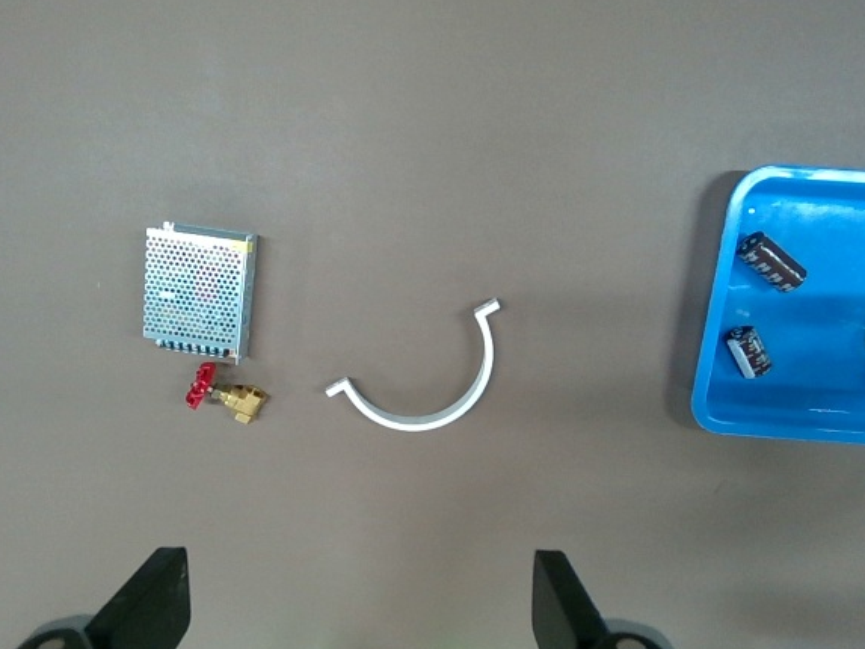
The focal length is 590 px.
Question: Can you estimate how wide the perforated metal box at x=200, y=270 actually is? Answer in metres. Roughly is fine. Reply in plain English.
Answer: My estimate is 0.10 meters.

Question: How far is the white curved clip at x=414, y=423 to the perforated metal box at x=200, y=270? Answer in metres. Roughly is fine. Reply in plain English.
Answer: roughly 0.26 meters

